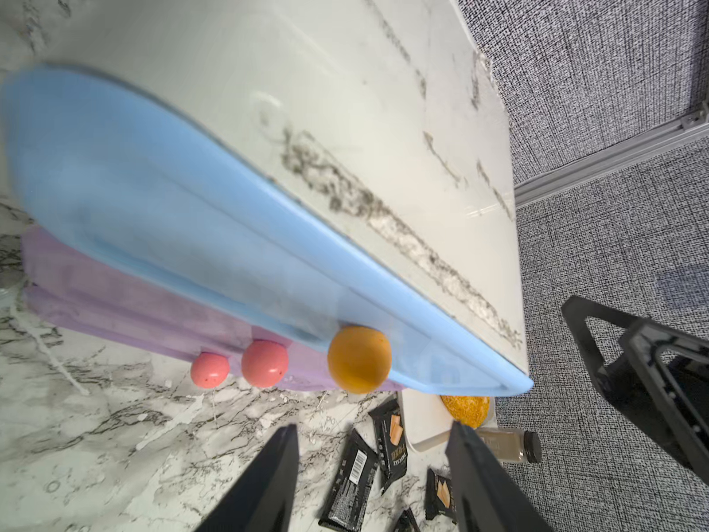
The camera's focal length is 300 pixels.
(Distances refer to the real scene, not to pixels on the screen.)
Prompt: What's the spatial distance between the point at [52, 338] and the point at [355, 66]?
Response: 9.2 in

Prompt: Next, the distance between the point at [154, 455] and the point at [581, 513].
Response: 27.6 in

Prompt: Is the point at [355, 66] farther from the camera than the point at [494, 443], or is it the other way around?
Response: The point at [494, 443]

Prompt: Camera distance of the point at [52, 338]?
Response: 7.5 in

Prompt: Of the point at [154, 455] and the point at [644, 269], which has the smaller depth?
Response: The point at [154, 455]

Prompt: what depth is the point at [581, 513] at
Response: 20.3 in

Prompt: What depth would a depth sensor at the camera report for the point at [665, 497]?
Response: 17.6 in

